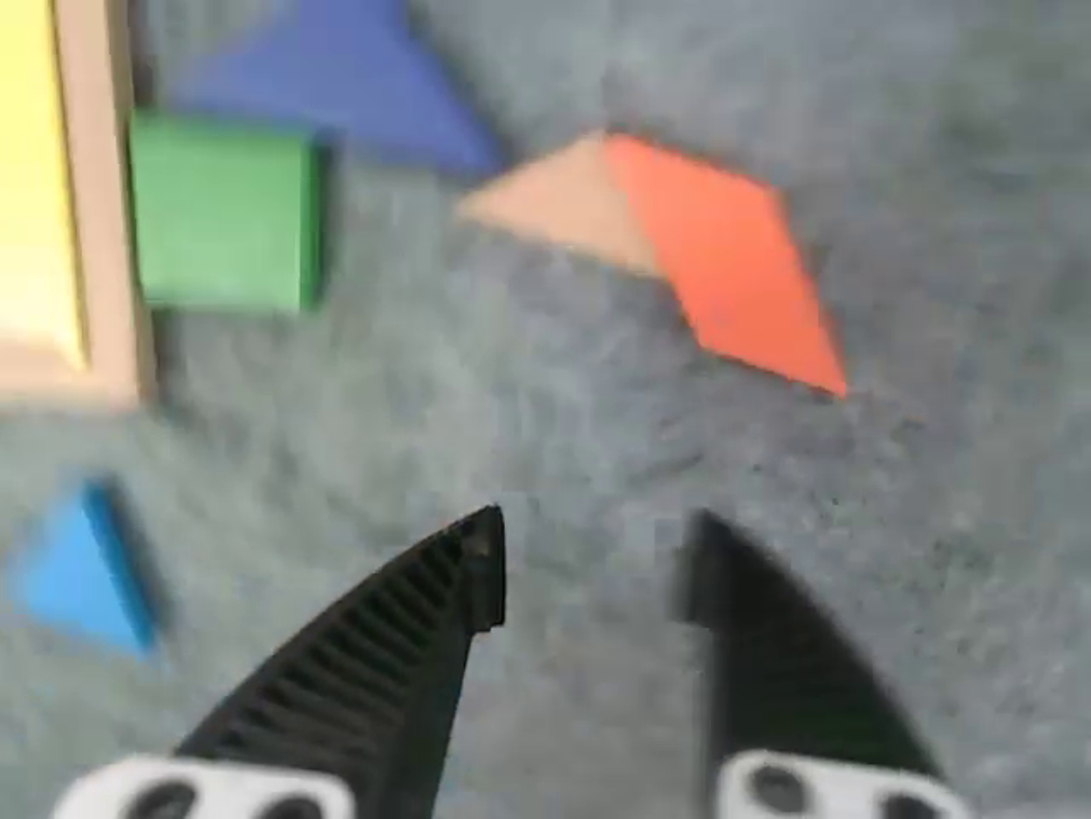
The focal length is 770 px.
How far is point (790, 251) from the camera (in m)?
0.164
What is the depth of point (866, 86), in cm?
16.3
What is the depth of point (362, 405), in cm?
17.7
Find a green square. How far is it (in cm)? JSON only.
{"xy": [224, 212], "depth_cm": 15.7}
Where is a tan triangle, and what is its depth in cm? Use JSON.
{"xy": [561, 203], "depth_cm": 16.0}
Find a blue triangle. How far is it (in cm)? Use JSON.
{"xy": [84, 569], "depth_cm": 17.9}
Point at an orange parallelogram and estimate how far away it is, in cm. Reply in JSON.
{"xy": [732, 260], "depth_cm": 16.4}
